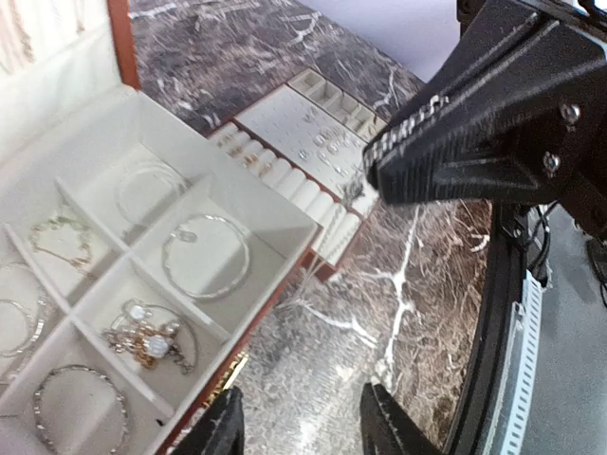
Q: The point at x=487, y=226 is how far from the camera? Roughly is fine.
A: approx. 39 centimeters
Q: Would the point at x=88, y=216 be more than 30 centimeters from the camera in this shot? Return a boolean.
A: false
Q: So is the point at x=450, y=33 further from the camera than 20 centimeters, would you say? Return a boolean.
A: true
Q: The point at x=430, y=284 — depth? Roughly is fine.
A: approx. 30 centimeters
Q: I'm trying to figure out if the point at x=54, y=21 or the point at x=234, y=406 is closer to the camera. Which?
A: the point at x=234, y=406
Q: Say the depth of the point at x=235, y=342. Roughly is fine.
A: approx. 16 centimeters
